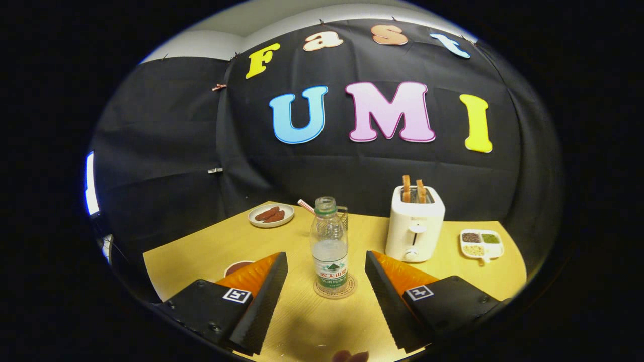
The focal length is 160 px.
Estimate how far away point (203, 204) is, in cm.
88.7
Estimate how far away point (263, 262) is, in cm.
11.7
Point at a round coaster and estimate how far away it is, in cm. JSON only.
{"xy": [334, 295], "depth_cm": 22.0}
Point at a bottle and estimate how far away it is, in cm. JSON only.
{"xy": [329, 243], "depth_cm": 19.1}
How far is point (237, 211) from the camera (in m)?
1.030
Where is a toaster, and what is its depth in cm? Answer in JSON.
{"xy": [416, 217], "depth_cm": 26.3}
